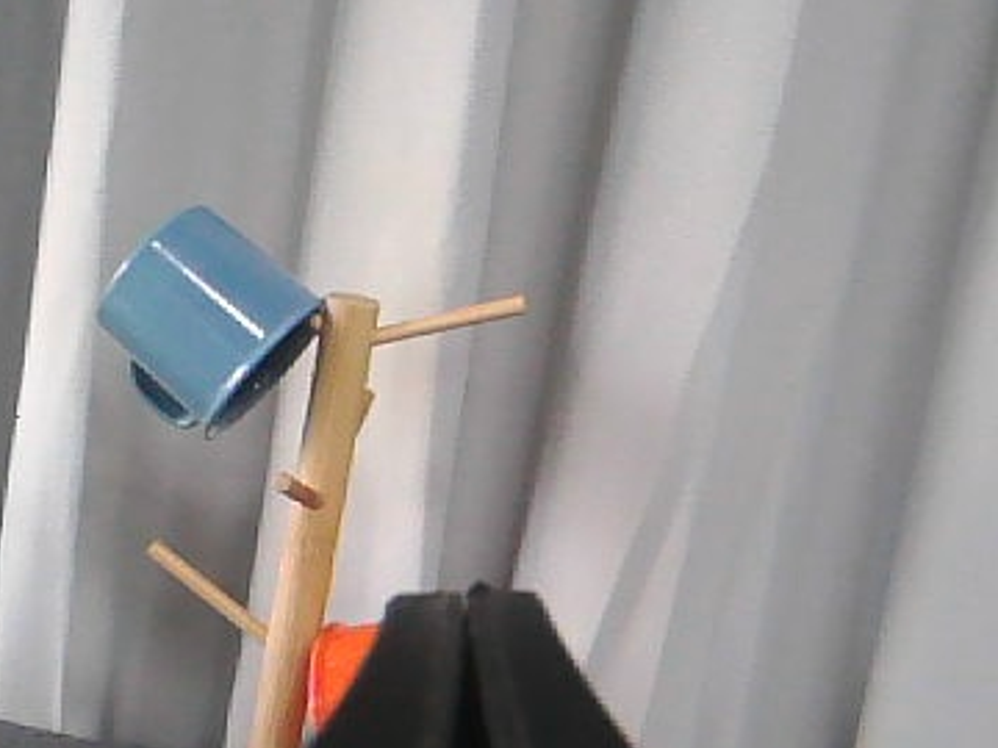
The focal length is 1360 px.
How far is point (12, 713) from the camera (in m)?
0.74
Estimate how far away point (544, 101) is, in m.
0.65
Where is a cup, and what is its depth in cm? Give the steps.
Pixel: (206, 317)
Opposite edges: (135, 252), (271, 387)
Size in the image = sqrt((271 - 135)**2 + (387 - 252)**2) = 192 px
Physical size ~ 7.7 cm
Depth = focal length * physical size / size in the image = 1360 * 7.7 / 192 = 54.5 cm
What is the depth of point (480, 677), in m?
0.10
